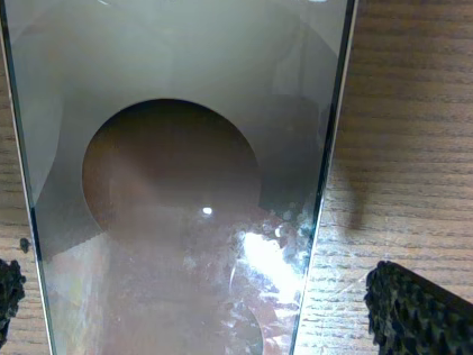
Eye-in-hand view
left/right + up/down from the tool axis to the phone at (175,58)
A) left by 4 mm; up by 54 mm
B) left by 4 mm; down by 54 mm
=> A)
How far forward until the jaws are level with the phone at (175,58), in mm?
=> 15 mm.
